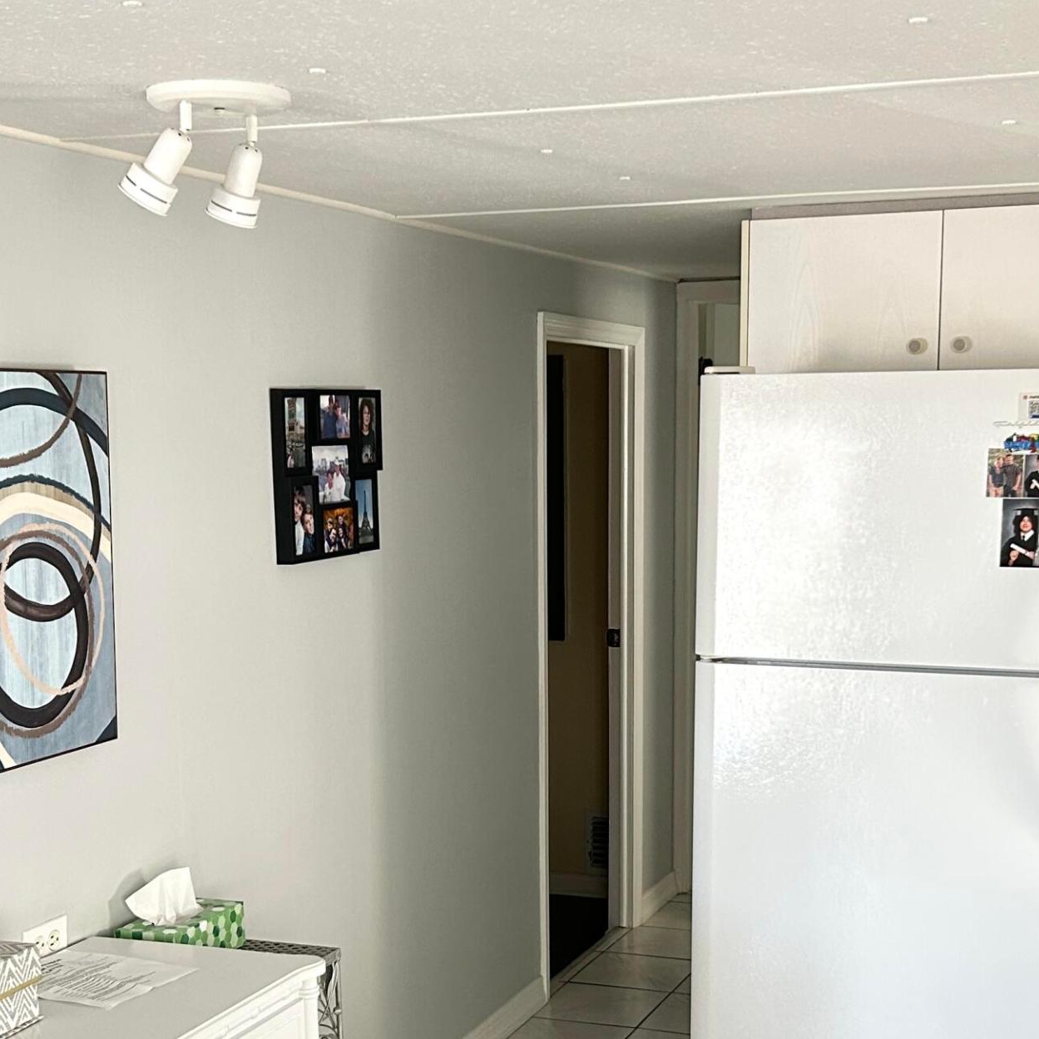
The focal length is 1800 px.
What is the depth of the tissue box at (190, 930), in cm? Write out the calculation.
Opposite edges: (111, 932), (245, 931)
Actual span ≈ 23.7 cm
Span in the image = sqrt((245 - 111)^2 + (932 - 931)^2) = 134 px
Depth = focal length * actual span / span in the image = 1800 * 23.7 / 134 = 318.4 cm
